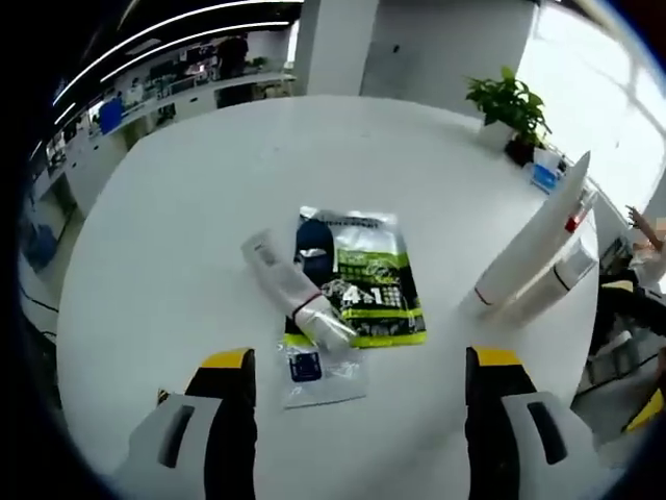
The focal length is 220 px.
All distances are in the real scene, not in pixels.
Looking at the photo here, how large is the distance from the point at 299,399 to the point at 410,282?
14.5 cm

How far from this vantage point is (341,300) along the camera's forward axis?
186mm

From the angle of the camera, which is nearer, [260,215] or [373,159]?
[260,215]

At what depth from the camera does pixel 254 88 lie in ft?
6.766

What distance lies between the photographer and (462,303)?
200 mm

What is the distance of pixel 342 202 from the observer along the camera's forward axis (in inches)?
10.82

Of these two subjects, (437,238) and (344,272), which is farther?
(437,238)

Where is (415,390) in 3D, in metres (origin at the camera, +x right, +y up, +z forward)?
(0.048, -0.105, 0.147)

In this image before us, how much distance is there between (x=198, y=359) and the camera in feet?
0.428

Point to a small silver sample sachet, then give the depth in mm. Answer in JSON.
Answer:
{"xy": [316, 370], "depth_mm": 147}

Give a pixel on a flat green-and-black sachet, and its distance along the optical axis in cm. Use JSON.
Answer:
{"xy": [364, 276], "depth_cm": 20.6}

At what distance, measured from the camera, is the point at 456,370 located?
0.160 meters

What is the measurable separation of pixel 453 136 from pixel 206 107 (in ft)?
6.463

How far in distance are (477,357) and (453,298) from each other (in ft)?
0.425

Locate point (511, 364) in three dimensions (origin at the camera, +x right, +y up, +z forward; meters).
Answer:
(0.070, -0.048, 0.071)

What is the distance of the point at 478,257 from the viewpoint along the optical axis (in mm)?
252

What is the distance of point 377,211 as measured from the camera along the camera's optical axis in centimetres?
27.3

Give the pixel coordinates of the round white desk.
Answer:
(156,208)

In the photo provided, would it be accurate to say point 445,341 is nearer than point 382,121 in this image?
Yes
